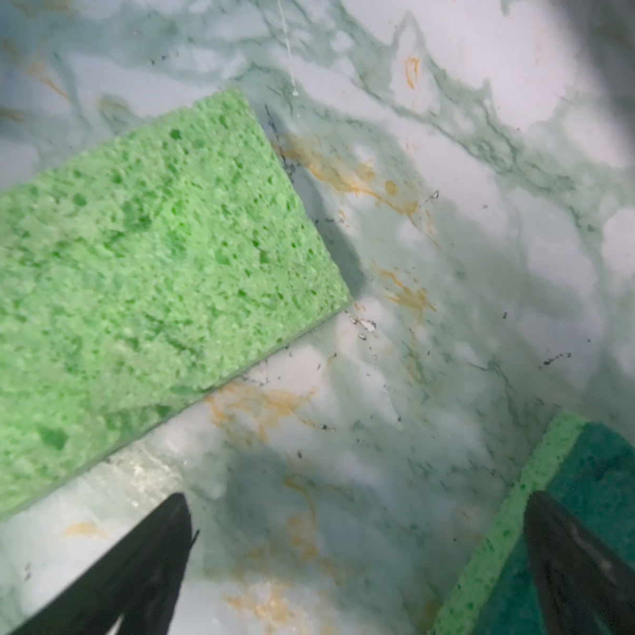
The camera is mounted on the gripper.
Splitting the image down the middle, would the left piece hold less or more of the light green sponge at pixel (84, 307) than the right piece?
A: less
B: more
B
If the gripper visits the dark green sponge at pixel (617, 511) and then comes home, is the homeward part of the trip rightward as seen from the wrist camera?
A: yes
B: no
B
